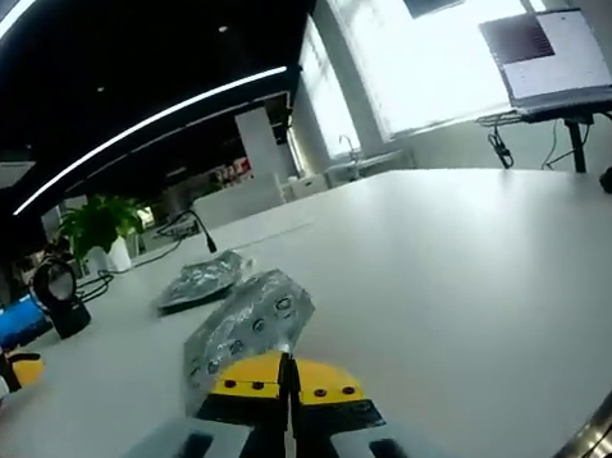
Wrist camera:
Input: Along the viewing direction, how far away is the surface at <470, 399> in inches?
Output: 3.5
Input: Along the viewing direction, how far away is the surface at <233, 339> in inches?
Output: 6.1
Input: Please report the distance between the lens and the surface at <464, 36>. (in inches)
Output: 33.2
